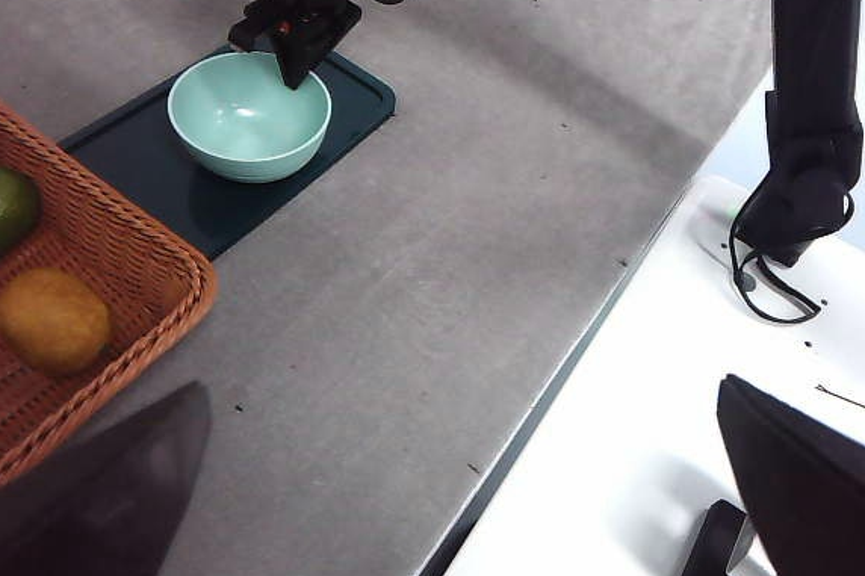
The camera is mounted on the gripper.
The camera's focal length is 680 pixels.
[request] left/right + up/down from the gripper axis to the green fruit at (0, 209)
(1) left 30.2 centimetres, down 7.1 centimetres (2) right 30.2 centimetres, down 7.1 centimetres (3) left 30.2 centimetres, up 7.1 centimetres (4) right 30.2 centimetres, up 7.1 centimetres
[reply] (1) left 30.2 centimetres, down 7.1 centimetres
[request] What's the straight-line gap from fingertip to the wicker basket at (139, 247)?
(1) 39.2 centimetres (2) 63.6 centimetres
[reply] (1) 39.2 centimetres
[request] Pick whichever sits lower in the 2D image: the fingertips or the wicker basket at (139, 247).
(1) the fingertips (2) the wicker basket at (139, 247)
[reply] (1) the fingertips
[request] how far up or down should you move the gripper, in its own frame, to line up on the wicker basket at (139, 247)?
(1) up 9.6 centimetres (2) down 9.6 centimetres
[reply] (2) down 9.6 centimetres
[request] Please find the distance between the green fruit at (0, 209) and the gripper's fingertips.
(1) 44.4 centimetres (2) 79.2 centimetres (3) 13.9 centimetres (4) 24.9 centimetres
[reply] (1) 44.4 centimetres
